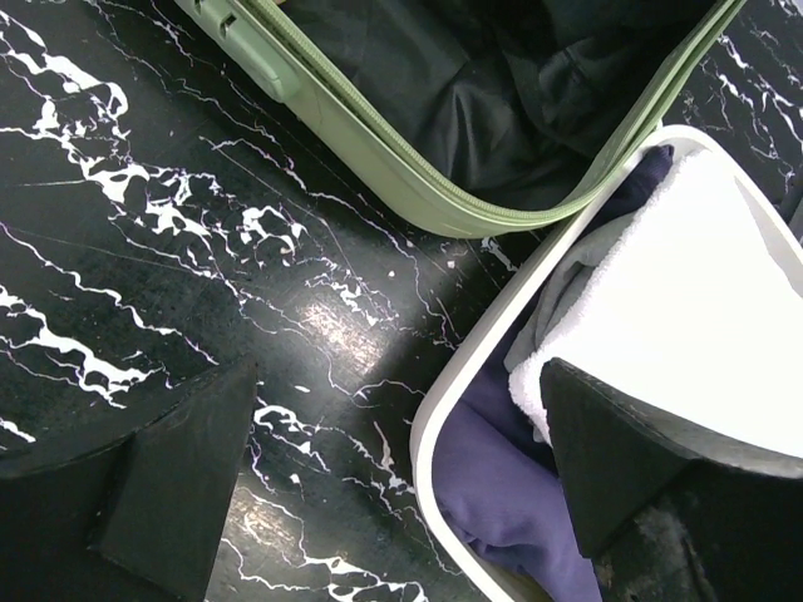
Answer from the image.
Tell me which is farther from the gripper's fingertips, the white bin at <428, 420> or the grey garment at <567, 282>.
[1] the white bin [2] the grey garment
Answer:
[2]
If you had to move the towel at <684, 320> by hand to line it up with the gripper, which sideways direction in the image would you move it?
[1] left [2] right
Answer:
[1]
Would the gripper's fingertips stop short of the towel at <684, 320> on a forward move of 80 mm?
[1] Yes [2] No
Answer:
[1]
